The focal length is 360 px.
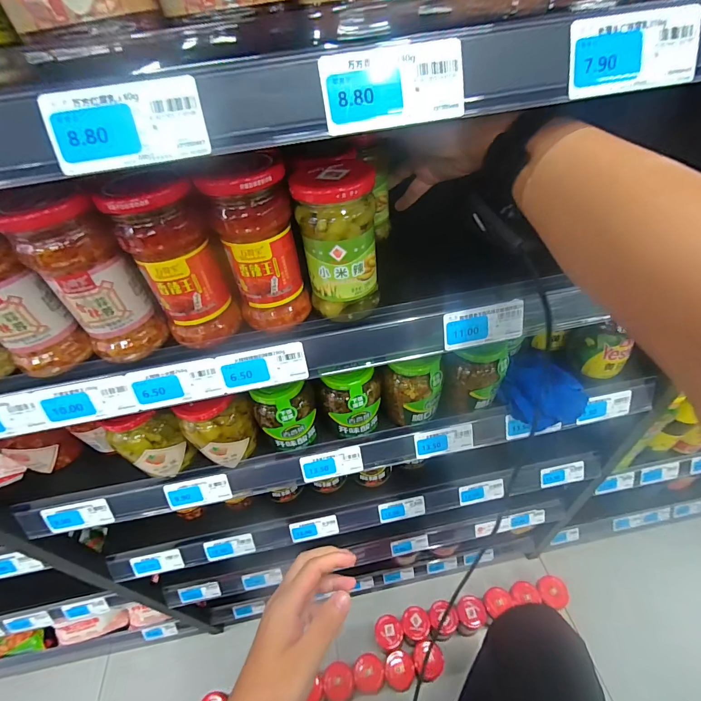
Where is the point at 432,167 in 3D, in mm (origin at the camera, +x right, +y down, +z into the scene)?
(82, -181, 355)

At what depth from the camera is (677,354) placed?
0.604 ft

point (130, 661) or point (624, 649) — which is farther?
point (130, 661)

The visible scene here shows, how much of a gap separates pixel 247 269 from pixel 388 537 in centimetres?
67.7

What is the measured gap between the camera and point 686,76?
0.215m

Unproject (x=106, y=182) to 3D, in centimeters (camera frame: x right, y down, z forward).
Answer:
(-17.2, -11.8, 25.2)

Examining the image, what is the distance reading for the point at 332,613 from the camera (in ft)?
0.959

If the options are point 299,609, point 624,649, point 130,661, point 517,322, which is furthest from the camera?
point 130,661

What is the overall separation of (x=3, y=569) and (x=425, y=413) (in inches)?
26.35

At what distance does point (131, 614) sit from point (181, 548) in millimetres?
488

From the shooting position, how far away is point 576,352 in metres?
0.494

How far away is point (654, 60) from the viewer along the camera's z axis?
8.34 inches

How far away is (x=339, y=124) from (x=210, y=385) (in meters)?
0.244

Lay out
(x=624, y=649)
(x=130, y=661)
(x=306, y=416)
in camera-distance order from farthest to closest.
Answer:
(x=130, y=661) → (x=624, y=649) → (x=306, y=416)

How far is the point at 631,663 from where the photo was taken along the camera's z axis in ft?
2.616

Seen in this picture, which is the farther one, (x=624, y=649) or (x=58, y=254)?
(x=624, y=649)

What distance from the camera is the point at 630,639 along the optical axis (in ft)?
2.644

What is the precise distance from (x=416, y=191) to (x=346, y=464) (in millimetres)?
345

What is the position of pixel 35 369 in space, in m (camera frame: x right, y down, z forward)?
(-0.274, 0.016, 0.310)

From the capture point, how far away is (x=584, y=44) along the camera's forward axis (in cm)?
20.5

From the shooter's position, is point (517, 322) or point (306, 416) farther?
point (306, 416)

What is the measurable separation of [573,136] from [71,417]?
45.8 centimetres

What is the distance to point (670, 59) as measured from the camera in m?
0.212
